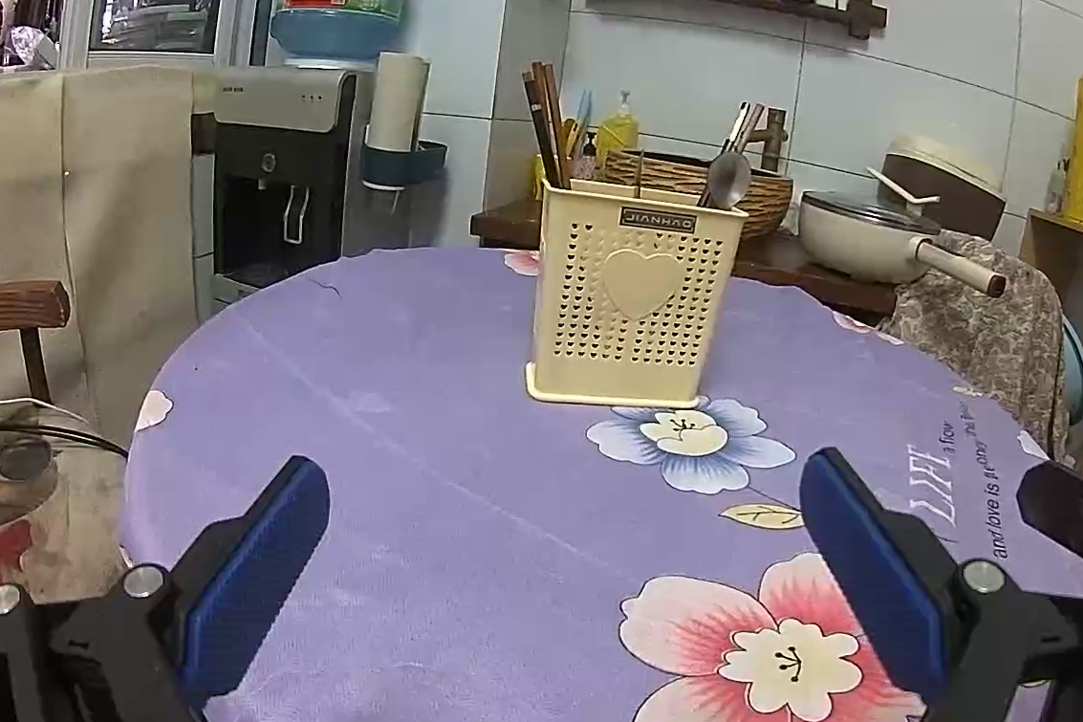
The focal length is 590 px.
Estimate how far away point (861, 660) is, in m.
0.20
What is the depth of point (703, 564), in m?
0.27
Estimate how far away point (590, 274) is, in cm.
40.4
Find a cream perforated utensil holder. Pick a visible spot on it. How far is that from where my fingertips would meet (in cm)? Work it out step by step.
Where the fingertips would meet: at (565, 441), depth: about 13.1 cm
Cream perforated utensil holder: at (634, 275), depth: about 40.6 cm
Ahead = object depth - fingertip depth = 40.6 - 13.1 = 27.5 cm
Right of the fingertips: about 4.8 cm
Down from the fingertips: about -4.4 cm
Straight-line distance = sqrt(ahead^2 + right^2 + down^2) = sqrt(27.5^2 + 4.8^2 + (-4.4)^2) = 28.3 cm
